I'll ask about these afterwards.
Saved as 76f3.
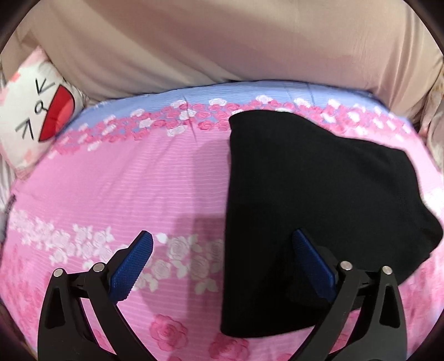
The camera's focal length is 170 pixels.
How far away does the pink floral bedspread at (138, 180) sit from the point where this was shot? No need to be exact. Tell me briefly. Roughly 22 centimetres from the viewpoint.
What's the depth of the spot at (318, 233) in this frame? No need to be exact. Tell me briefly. Somewhere near 12 centimetres.
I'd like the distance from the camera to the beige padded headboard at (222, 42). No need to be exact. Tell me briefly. 26 centimetres or so.
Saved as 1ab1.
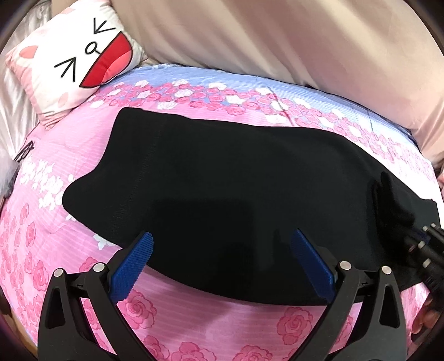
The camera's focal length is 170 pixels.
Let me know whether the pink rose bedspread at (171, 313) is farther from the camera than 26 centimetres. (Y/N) N
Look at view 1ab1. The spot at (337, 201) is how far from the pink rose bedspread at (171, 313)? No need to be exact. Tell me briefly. The distance is about 21 centimetres.
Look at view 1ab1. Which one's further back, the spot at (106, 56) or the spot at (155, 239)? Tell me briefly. The spot at (106, 56) is the farther one.
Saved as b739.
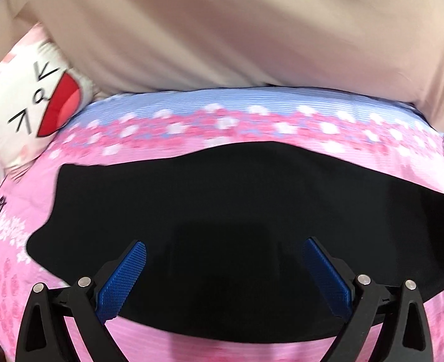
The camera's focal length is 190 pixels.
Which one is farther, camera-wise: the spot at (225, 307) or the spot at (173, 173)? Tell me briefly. The spot at (173, 173) is deeper.
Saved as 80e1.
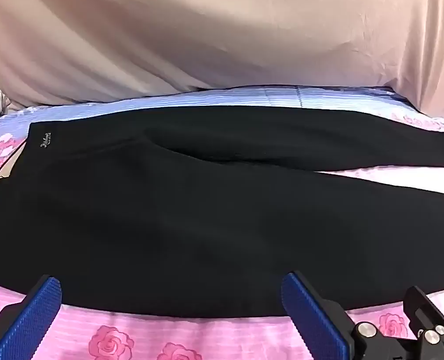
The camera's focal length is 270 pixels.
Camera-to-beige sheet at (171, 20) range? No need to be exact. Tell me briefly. Around 40 centimetres.
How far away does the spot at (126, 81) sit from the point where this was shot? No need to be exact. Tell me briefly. Around 52 centimetres.
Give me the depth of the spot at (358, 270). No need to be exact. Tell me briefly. Roughly 24 centimetres.
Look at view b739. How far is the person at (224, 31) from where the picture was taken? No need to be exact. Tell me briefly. The person at (224, 31) sits about 27 centimetres away.
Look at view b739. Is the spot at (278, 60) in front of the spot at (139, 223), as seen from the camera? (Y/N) N
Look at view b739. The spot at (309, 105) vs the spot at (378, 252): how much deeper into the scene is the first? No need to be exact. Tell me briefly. It's 21 centimetres farther away.
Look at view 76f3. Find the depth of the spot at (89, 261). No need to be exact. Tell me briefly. About 15 centimetres from the camera.
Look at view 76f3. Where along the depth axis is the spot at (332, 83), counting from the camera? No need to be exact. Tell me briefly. About 35 centimetres.
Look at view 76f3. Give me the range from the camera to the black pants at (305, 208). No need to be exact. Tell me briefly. Estimated at 13 centimetres.
